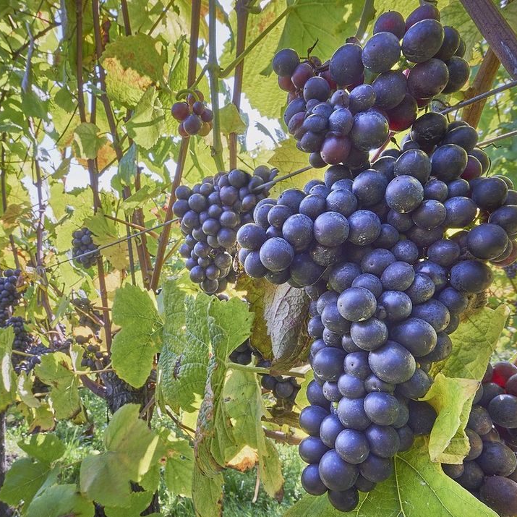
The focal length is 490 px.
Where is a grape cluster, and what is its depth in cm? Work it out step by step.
Position in the image: (502, 436)
Edges: (491, 507), (515, 366)
Size in pixels = √((515 − 491)² + (507 − 366)²) = 143 px
Actual size ≈ 6.4 cm
Distance from the camera = focal length × actual size ÷ size in pixels = 490 × 6.4 ÷ 143 = 21.9 cm
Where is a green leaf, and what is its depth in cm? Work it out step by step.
Position in the image: (183, 348)
Edges: (177, 285), (179, 408)
Size in pixels = √((179 − 177)² + (408 − 285)²) = 123 px
Actual size ≈ 7.5 cm
Distance from the camera = focal length × actual size ÷ size in pixels = 490 × 7.5 ÷ 123 = 29.9 cm
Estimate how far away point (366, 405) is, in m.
0.180
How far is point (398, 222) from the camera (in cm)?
19.6
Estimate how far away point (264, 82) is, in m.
0.364
